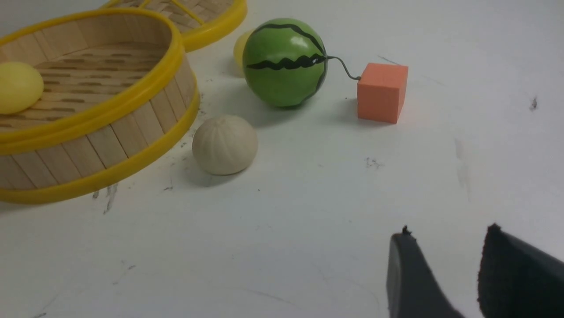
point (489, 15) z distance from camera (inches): 17.3
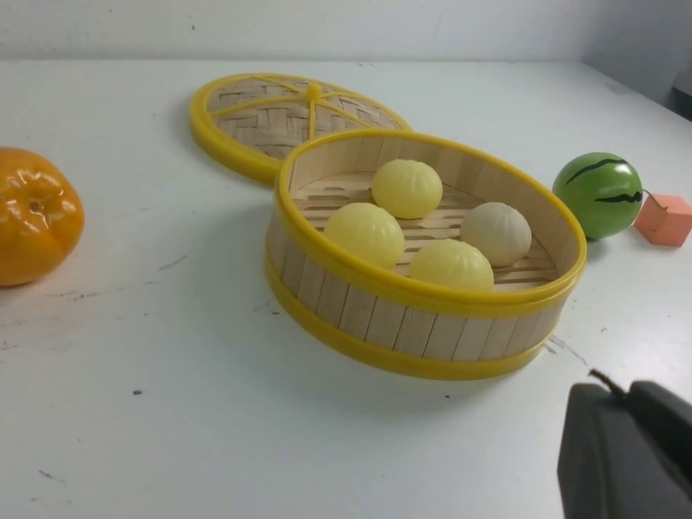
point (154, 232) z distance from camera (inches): 18.3
